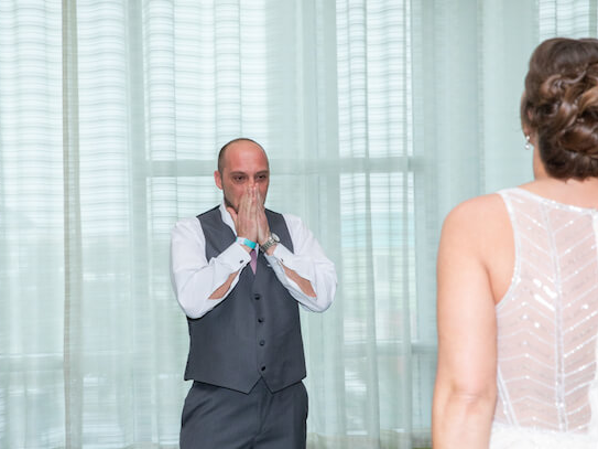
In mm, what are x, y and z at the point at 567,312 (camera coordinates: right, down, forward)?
(411, 135, 945)

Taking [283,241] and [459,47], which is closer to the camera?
[283,241]

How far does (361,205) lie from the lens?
3305 mm

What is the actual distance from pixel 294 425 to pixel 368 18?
2256 millimetres

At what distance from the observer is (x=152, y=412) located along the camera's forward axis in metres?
3.26

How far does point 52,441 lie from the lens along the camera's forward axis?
10.7 feet

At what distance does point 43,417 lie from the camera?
10.7 feet

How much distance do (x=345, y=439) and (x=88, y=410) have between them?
4.45ft

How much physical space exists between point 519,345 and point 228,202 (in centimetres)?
135

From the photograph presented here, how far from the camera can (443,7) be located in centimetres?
334

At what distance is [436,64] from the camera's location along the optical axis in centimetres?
333

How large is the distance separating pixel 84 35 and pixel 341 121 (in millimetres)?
1436

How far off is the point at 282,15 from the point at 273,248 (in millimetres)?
1792

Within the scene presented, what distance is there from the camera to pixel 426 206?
10.9ft

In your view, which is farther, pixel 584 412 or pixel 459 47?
pixel 459 47

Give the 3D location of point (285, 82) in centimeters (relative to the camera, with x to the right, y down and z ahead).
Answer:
(-7, -76, 333)

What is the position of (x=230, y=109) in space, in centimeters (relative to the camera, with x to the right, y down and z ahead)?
(-36, -61, 331)

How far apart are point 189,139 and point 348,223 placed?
3.14 feet

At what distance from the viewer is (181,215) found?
3284 millimetres

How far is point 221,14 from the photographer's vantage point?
330cm

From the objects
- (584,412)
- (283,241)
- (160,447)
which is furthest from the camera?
(160,447)

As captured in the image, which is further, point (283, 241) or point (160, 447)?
point (160, 447)

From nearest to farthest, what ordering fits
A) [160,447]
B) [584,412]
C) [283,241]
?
[584,412]
[283,241]
[160,447]
